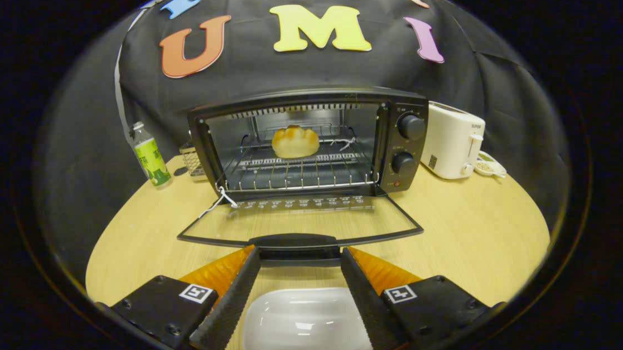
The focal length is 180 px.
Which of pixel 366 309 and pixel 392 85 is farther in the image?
pixel 392 85

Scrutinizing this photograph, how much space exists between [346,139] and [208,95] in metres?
0.490

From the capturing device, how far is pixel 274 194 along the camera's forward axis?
11.04 inches

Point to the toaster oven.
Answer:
(309, 142)

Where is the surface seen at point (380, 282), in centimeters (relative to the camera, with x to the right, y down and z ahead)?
(4.1, 7.0, 8.1)

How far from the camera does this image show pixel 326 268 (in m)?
0.191

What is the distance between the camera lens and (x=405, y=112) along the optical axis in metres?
0.204

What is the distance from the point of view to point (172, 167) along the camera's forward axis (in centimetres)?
48.5

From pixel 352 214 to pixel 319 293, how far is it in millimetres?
148

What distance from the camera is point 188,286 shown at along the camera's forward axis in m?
0.059

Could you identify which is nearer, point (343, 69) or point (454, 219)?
point (454, 219)

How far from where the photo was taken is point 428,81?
21.37 inches

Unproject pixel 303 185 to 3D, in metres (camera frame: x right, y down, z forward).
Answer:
(-0.012, 0.019, 0.289)

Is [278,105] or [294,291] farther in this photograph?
[278,105]

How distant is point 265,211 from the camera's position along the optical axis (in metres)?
0.291

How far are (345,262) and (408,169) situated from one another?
0.188m

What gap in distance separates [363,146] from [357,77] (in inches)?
15.86

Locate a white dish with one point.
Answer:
(306,328)

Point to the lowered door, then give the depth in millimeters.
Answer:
(298,228), 256 millimeters

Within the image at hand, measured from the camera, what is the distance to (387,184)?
27.4 centimetres
